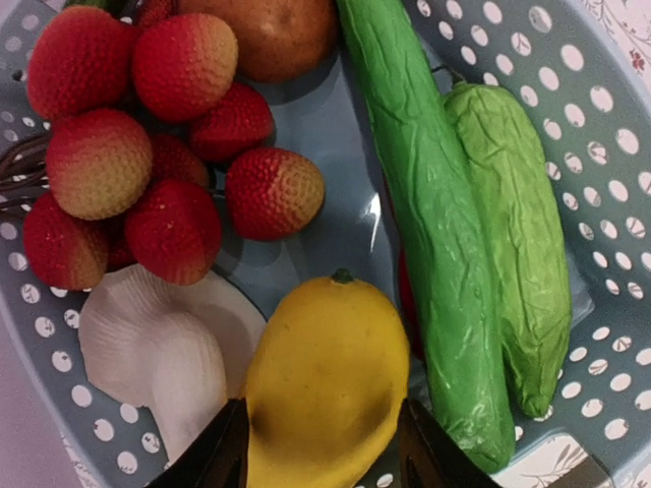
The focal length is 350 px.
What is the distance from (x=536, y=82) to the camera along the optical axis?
0.098 meters

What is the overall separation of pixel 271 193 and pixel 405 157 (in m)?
0.049

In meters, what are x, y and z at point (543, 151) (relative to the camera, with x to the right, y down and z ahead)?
(0.088, -0.035, 0.116)

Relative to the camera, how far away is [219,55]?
0.310ft

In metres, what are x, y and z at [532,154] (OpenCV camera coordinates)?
(0.074, -0.030, 0.104)

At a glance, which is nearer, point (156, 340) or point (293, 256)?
point (156, 340)

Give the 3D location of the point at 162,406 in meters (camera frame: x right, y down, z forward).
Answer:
(-0.054, 0.057, 0.100)

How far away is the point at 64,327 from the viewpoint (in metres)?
0.108

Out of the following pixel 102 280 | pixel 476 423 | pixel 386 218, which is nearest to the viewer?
pixel 476 423

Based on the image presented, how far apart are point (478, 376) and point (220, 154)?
0.125 meters

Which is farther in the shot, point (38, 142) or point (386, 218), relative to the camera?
point (386, 218)

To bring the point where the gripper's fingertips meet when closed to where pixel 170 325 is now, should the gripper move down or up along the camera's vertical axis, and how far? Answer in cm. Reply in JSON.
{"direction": "up", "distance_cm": 2.2}

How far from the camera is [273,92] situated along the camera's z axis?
0.154 meters

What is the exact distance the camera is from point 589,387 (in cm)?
9.6

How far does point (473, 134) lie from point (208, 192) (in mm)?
101

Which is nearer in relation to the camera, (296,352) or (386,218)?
(296,352)

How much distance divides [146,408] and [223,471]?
7.0cm

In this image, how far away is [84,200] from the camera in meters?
0.088

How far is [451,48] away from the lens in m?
0.128

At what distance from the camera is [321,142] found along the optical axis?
0.503 ft

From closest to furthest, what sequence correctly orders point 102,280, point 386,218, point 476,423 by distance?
point 476,423, point 102,280, point 386,218

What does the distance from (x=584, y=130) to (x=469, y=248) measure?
60 mm

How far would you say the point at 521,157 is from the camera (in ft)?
0.339

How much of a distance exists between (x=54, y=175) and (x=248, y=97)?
0.079 m

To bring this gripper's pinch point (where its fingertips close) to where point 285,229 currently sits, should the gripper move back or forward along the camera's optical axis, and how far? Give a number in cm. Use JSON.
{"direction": "forward", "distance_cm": 3.8}

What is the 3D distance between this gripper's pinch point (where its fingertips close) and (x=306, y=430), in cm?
0.7

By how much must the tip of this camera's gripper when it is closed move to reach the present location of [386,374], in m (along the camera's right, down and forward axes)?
(0.018, -0.012, 0.002)
